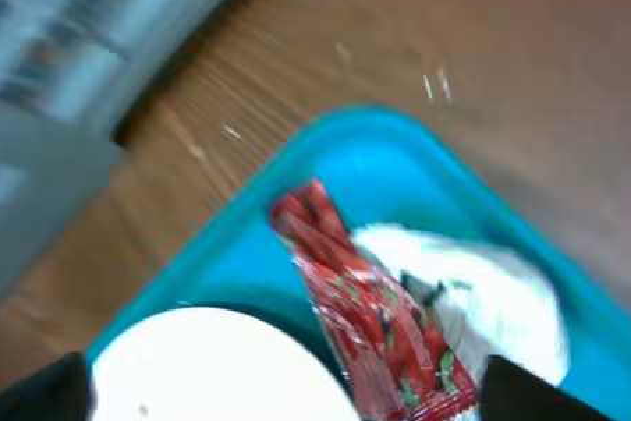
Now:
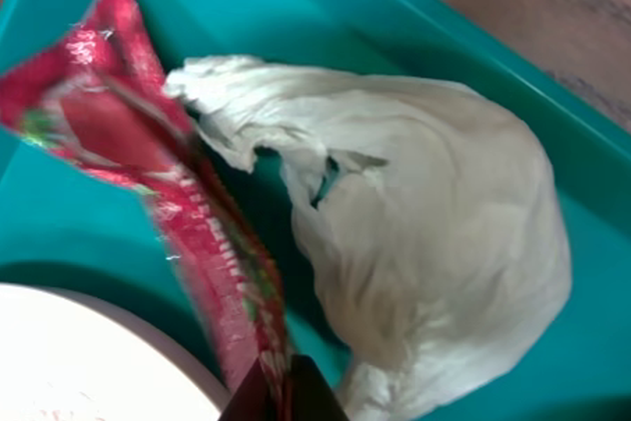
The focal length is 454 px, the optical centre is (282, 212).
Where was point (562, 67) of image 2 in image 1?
[575, 253]
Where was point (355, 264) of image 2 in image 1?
[457, 332]
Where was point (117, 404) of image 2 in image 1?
[274, 404]
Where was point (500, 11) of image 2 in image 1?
[543, 218]
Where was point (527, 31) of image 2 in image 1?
[557, 230]
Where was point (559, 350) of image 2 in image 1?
hidden
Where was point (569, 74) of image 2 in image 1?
[578, 257]
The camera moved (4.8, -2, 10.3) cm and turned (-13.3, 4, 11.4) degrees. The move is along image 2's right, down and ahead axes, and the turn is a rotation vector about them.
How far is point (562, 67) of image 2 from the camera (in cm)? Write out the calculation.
Same point in image 1: (575, 253)
Lens distortion: small
Without the rotation = (575, 253) rotated by (13.3, -4, -11.4) degrees = (529, 93)
Disparity in x = 529 − 562 = -33 px
Pixels from centre = 529 − 282 = 247 px
Depth = (focal length × move right − pixels from centre × move ahead) ÷ disparity = (454 × 4.8 − 247 × 10.3) ÷ (-33) = (2179.2 − 2544.1) ÷ (-33) = -364.9 ÷ (-33) = 11.1 cm
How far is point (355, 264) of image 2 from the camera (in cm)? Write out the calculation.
Same point in image 1: (457, 332)
Lens distortion: small
Without the rotation = (457, 332) rotated by (13.3, -4, -11.4) degrees = (427, 191)
Disparity in y = 191 − 264 = -73 px
Pixels from centre = 191 − 212 = -21 px
Depth = (focal length × move down − pixels from centre × move ahead) ÷ disparity = (454 × (-2) − (-21) × 10.3) ÷ (-73) = (-908 − (-216.3)) ÷ (-73) = -691.7 ÷ (-73) = 9.5 cm
